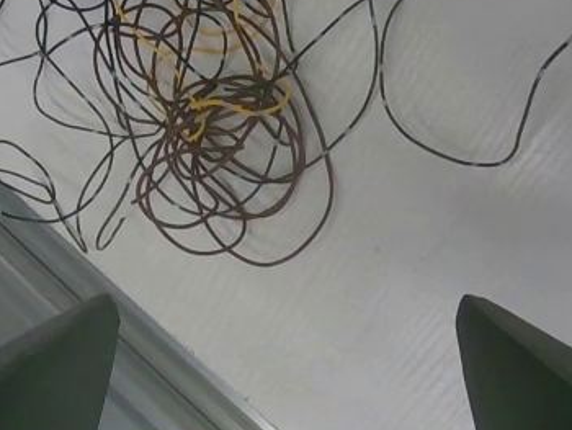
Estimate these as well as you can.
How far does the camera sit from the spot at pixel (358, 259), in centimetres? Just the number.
28.2
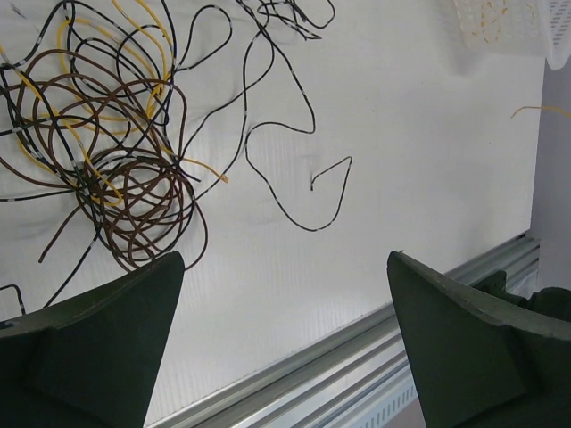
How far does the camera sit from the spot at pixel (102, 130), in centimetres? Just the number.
21.2
